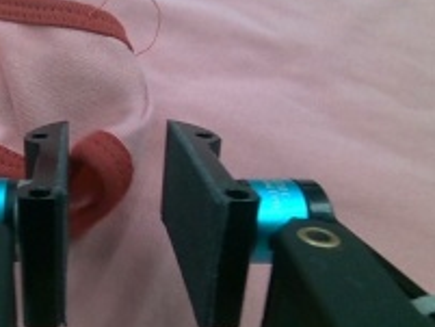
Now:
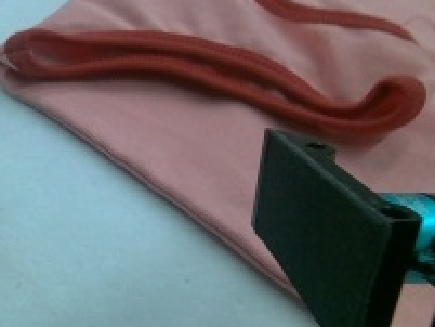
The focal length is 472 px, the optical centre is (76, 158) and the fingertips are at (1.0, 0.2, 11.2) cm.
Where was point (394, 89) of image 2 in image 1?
[85, 166]
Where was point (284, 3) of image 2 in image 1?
out of view
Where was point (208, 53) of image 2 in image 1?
out of view
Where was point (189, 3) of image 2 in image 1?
out of view
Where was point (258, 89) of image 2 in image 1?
out of view
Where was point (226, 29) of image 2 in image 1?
out of view
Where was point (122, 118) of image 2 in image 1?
out of view
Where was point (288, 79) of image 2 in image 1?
out of view
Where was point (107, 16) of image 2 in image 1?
out of view
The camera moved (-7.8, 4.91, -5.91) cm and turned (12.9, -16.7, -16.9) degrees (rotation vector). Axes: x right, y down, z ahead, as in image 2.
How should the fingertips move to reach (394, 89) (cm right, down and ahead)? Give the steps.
Same point in image 1: (85, 166)
Lens distortion: small
Corrected for the turn = (85, 166) rotated by (-12.9, 16.7, 16.9) degrees = (209, 301)
Shift in y = 301 − 89 = 212 px
Pixels from centre = 301 − 158 = 143 px
Depth = (focal length × move down − pixels from centre × move ahead) ÷ shift = (472 × 4.91 − 143 × (-5.91)) ÷ 212 = (2317.52 − (-845.13)) ÷ 212 = 3162.65 ÷ 212 = 14.9 cm
Right of the camera ≈ 10.2 cm
Down from the camera ≈ -2.2 cm
From the fingertips = (right, down, depth) − fingertips = (10.2, -2.2, 14.9) − (1.0, 0.2, 11.2) = (9.2, -2.4, 3.7) cm
Between the fingers? no
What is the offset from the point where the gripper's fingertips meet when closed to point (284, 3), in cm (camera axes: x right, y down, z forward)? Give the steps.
Same point in image 1: out of view, so can't triangulate
Depth ≈ 21.4 cm
Right of the camera = (x − centre x) × depth ÷ focal length = (284 − 76) × 21.4 ÷ 472 = 9.4 cm
Down from the camera = (y − centre y) × depth ÷ focal length = (3 − 158) × 21.4 ÷ 472 = -7.0 cm
From the fingertips = (right, down, depth) − fingertips = (9.4, -7.0, 21.4) − (1.0, 0.2, 11.2) = (8.4, -7.2, 10.2) cm
Between the fingers? no
